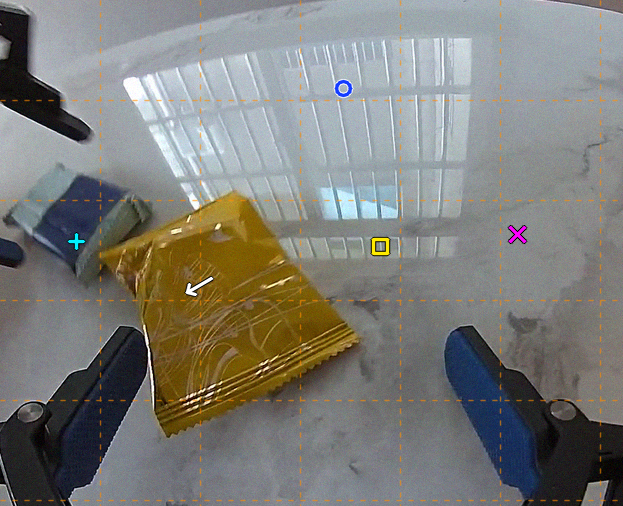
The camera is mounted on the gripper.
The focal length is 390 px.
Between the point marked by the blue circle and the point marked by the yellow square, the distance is 0.13 m.
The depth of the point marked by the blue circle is 0.23 m.
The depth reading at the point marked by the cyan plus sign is 0.17 m.
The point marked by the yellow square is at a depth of 0.15 m.
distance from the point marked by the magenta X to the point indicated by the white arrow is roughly 0.13 m
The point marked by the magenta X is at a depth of 0.14 m.
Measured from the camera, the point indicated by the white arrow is 0.13 m away.
